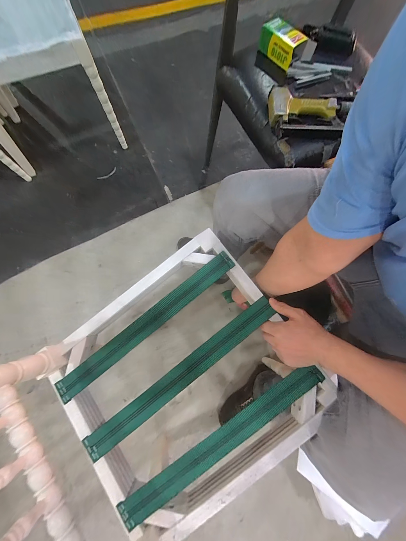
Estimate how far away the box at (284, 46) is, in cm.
58.0
